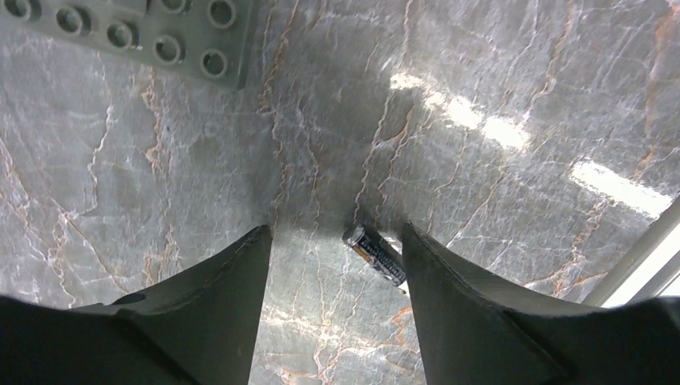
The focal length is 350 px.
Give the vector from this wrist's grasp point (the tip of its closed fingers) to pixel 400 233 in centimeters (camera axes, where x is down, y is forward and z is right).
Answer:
(0.1, 0.4, 2.9)

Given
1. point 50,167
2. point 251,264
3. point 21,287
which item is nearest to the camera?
point 251,264

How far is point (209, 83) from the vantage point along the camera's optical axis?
131 millimetres

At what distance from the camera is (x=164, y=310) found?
64mm

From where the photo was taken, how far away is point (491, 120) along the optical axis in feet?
0.438

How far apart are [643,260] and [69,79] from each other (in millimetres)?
253

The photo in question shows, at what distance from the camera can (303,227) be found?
0.153m

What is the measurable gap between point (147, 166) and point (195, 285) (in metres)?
0.082

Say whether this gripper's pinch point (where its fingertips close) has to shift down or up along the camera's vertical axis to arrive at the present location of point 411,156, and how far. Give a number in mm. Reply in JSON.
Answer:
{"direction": "up", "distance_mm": 32}

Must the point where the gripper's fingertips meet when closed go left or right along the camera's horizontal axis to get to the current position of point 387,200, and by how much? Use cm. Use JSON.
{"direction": "right", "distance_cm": 2.2}

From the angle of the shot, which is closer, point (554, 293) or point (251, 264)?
point (251, 264)

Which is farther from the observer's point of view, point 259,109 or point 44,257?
point 44,257

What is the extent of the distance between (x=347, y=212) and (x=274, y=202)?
0.032 m

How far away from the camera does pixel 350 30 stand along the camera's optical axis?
12.3cm

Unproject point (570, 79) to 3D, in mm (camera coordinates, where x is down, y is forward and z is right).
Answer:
(-42, 127, 86)

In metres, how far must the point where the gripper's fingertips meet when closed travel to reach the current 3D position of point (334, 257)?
0.015

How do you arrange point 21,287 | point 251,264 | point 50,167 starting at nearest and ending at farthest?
point 251,264
point 50,167
point 21,287

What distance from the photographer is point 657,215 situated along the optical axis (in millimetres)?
147

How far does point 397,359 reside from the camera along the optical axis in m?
0.182

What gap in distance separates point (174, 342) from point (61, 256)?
0.141m

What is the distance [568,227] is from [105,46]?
0.638 ft

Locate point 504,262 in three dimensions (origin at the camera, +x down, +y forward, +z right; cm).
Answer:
(3.2, 15.8, 7.6)

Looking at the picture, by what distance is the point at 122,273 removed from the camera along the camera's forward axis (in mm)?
165

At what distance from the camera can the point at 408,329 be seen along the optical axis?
0.174 meters

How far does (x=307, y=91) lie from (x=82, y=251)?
13.0 centimetres

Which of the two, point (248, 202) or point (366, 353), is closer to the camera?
point (248, 202)

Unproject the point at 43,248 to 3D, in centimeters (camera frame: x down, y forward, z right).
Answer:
(2.6, 16.0, -13.8)
